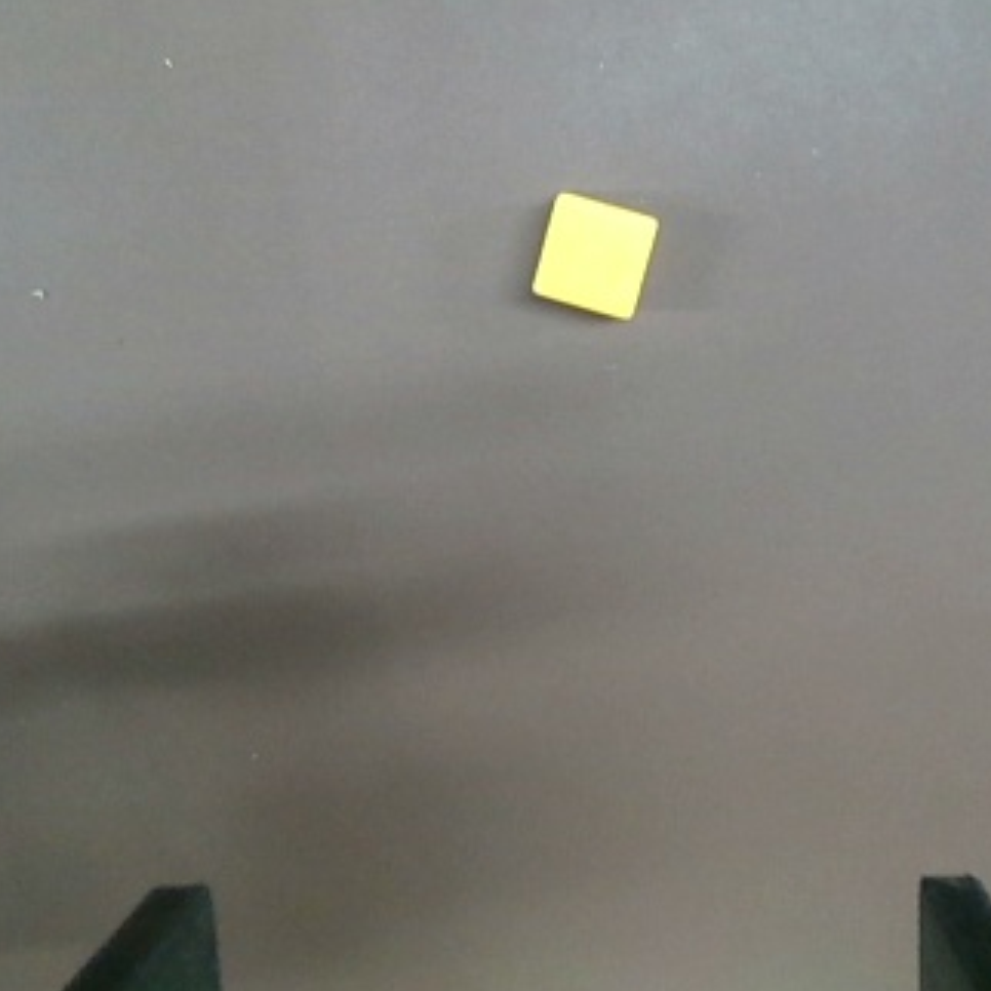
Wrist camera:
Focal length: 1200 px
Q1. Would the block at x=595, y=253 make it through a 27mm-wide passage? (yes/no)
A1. no

